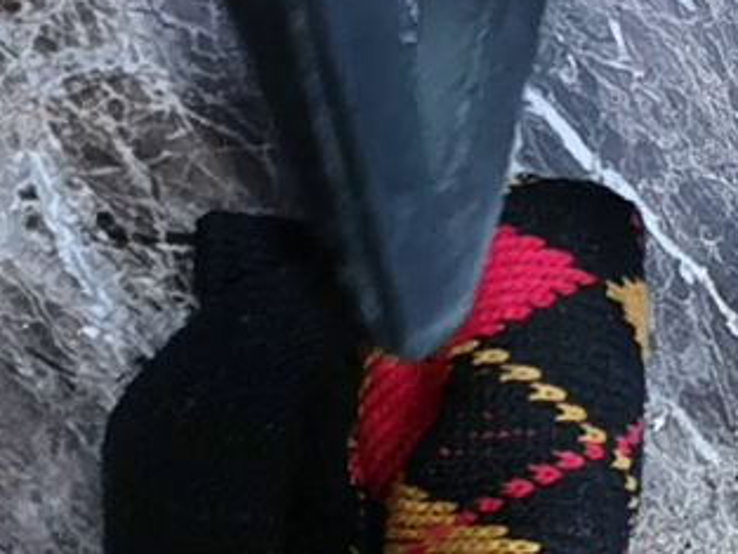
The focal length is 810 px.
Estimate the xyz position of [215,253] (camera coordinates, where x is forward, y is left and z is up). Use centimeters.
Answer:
(10.5, 2.0, 0.3)

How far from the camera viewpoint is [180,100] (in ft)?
0.378

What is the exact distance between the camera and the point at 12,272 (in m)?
0.096

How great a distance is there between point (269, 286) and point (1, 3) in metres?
0.058

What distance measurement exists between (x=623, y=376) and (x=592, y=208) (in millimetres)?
21

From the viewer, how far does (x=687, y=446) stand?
0.146m

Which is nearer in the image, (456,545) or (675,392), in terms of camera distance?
(456,545)

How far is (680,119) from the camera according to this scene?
0.591ft

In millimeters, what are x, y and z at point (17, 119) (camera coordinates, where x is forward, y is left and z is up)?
(101, 48, 21)

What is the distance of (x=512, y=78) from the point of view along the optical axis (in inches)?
3.08

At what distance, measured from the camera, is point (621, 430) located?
0.288 feet

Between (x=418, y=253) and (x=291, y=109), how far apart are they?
18 millimetres

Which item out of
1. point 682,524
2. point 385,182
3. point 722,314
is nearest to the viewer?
point 385,182

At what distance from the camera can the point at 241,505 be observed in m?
0.082

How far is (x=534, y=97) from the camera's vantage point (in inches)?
6.08

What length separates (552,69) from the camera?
16.0 centimetres

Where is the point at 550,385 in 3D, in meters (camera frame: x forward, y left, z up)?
(0.085, -0.019, -0.012)

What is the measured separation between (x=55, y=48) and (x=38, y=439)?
0.177 feet

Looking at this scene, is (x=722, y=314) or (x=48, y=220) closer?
(x=48, y=220)

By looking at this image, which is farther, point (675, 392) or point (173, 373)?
point (675, 392)

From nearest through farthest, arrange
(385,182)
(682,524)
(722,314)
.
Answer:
(385,182), (682,524), (722,314)

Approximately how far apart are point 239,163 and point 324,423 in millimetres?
45
